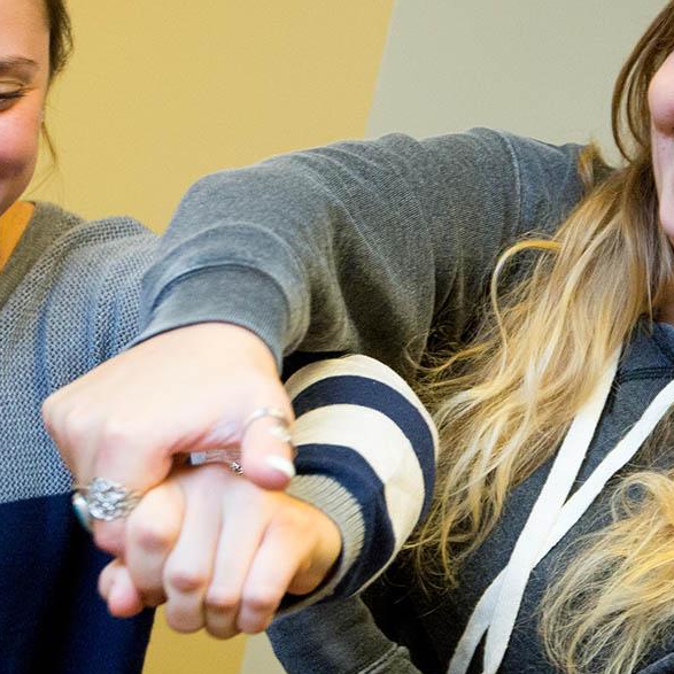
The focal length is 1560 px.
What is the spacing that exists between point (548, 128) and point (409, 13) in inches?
22.9

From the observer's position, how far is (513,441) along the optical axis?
1.22m

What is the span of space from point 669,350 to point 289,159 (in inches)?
15.5

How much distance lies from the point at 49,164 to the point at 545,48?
1.10 metres

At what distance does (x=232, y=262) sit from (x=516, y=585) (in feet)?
1.38

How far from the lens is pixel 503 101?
265 cm

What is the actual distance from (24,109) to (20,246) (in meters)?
0.13

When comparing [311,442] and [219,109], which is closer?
[311,442]

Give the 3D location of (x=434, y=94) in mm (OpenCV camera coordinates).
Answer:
(154, -381, 2453)

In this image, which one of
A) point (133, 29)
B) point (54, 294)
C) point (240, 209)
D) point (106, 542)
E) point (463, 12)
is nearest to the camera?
point (106, 542)

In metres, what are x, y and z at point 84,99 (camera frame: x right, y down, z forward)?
(-0.33, -0.31, 2.05)

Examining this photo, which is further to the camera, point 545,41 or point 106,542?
point 545,41

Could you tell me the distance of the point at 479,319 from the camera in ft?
4.29

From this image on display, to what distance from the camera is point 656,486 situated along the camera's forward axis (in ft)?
3.97

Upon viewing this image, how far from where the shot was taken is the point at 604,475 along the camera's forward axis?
1228mm

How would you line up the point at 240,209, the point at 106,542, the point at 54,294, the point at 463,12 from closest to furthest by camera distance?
1. the point at 106,542
2. the point at 240,209
3. the point at 54,294
4. the point at 463,12

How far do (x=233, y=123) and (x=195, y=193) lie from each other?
1.25m

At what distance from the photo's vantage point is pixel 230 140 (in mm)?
2260

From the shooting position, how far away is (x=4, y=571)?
111 centimetres

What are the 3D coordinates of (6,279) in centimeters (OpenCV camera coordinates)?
(-25, -4, 119)

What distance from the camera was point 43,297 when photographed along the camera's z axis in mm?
1191

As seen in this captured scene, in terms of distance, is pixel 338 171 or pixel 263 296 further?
pixel 338 171

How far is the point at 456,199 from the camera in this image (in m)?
1.21
